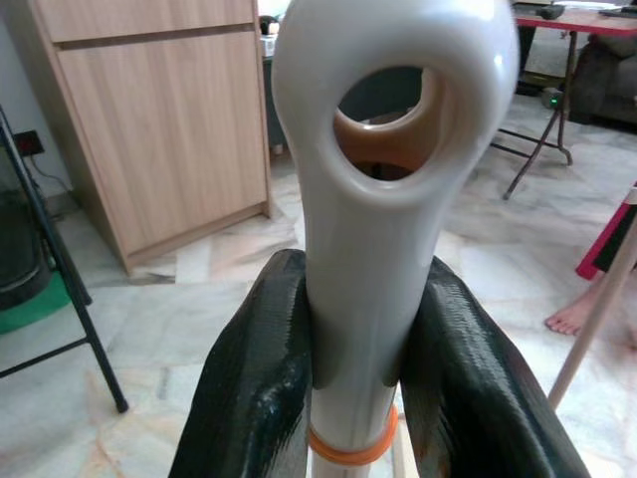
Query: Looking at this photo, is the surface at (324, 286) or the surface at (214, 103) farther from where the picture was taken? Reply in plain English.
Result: For the surface at (324, 286) versus the surface at (214, 103), the deeper object is the surface at (214, 103).
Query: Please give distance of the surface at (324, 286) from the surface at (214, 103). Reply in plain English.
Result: The vector from the surface at (324, 286) to the surface at (214, 103) has a length of 128.5 centimetres.
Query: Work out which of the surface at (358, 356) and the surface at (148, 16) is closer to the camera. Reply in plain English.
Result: When the surface at (358, 356) and the surface at (148, 16) are compared by distance to the camera, the closer is the surface at (358, 356).
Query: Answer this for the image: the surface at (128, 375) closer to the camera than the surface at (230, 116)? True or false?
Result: true
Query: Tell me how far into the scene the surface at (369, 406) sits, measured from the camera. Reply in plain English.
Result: The camera is separated from the surface at (369, 406) by 8.5 centimetres.
